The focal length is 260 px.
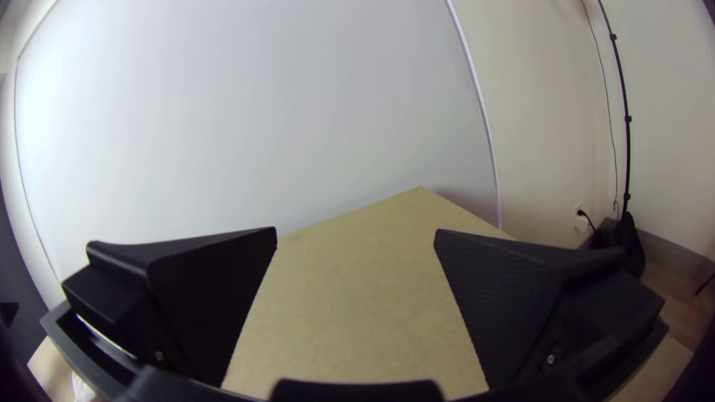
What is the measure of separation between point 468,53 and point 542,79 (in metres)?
0.35

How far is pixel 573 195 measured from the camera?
0.81 meters

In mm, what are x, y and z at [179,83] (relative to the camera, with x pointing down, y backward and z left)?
(-212, -493, 433)

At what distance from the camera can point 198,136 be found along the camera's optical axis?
0.53 m

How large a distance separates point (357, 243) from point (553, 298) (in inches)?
15.93

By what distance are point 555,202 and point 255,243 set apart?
1095 mm

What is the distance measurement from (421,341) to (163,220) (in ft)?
2.19

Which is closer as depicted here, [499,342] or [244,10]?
[499,342]

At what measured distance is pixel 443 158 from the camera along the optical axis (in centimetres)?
65.3

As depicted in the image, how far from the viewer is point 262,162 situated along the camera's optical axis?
22.30 inches

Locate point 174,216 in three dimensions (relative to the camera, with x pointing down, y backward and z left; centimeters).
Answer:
(12.1, -53.8, 47.3)

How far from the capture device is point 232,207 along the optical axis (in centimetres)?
56.7

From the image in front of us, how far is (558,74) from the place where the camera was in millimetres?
706

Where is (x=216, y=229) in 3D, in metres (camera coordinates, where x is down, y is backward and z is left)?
(0.151, -0.566, 0.353)

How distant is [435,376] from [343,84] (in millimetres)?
571

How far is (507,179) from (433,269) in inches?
22.41

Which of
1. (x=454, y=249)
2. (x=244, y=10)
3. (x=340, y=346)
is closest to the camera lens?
(x=454, y=249)

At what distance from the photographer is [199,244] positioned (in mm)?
60

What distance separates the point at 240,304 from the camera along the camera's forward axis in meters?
0.07

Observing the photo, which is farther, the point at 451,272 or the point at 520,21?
the point at 520,21

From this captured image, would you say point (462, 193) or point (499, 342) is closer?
point (499, 342)

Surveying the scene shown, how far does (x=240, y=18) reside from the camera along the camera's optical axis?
1.632 feet

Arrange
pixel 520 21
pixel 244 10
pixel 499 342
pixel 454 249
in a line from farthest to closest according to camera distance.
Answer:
pixel 520 21
pixel 244 10
pixel 454 249
pixel 499 342
